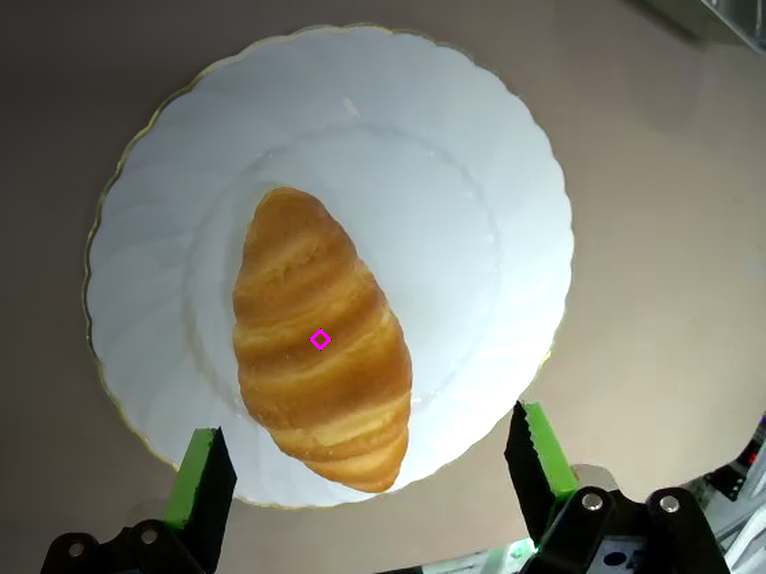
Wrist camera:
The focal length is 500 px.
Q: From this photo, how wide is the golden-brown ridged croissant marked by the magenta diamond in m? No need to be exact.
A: 0.07
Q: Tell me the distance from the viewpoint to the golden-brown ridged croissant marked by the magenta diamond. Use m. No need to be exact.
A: 0.18
